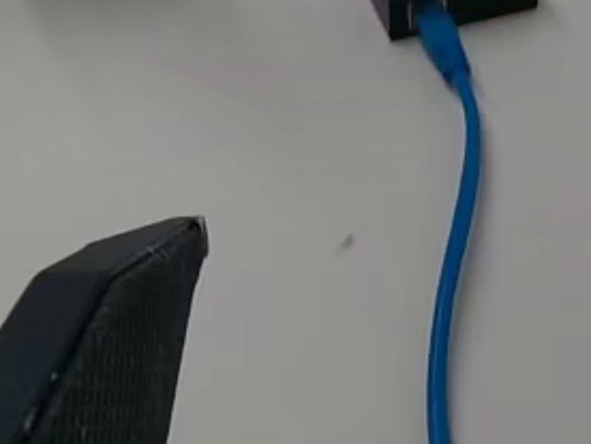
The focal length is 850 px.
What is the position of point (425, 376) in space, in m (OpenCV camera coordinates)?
(0.031, 0.037, 0.205)

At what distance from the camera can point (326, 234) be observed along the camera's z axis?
0.240 m

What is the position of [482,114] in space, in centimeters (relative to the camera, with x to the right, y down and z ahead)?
(5.8, -3.3, 26.0)

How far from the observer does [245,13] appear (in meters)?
0.309

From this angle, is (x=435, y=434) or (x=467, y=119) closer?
(x=435, y=434)

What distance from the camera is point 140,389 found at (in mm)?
84

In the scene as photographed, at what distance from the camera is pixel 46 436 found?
65mm

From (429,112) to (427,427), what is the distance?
0.356 feet

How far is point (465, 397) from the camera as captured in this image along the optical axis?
199 mm

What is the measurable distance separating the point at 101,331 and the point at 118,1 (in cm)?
26.9

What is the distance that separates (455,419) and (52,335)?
14.1 cm

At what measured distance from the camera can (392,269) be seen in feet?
0.749

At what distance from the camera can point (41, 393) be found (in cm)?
6.6

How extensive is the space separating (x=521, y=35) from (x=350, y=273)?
0.111 meters

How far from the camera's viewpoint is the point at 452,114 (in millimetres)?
263

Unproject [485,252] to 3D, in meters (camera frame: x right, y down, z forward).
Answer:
(0.051, 0.008, 0.227)

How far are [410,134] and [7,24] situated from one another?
160 millimetres

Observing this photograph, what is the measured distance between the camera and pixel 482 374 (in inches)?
7.99

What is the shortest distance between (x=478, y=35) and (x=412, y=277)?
101mm
